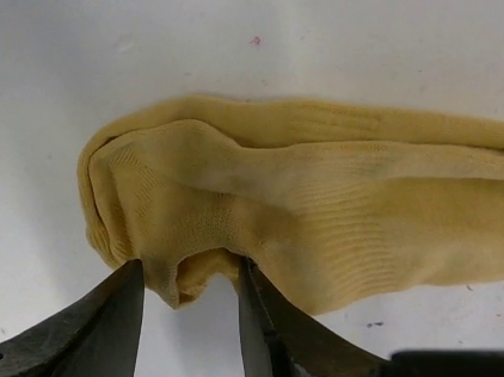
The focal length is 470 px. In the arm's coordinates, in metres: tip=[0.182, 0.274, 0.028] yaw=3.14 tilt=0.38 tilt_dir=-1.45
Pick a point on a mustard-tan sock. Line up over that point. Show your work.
Mustard-tan sock: pixel (315, 211)
Spot straight below the gripper: (189, 268)
Offset right in the image ≈ 0.038 m
Offset up in the image ≈ 0.021 m
Image right, in the arm's axes = (cos(yaw), sin(yaw)) = (cos(3.14), sin(3.14)) = (-1.000, 0.002)
Image up, in the arm's axes = (-sin(yaw), cos(yaw)) = (-0.002, -1.000)
Move = offset right × image right + offset up × image up = 0.038 × (-1.000, 0.002) + 0.021 × (-0.002, -1.000) = (-0.038, -0.021) m
New position = tip + move = (0.182, 0.274) + (-0.038, -0.021) = (0.144, 0.253) m
Distance to move = √((-0.038)² + (-0.021)²) = 0.043 m
Lined up before moving (within 0.02 m)? 0.043 ≥ 0.02, so no
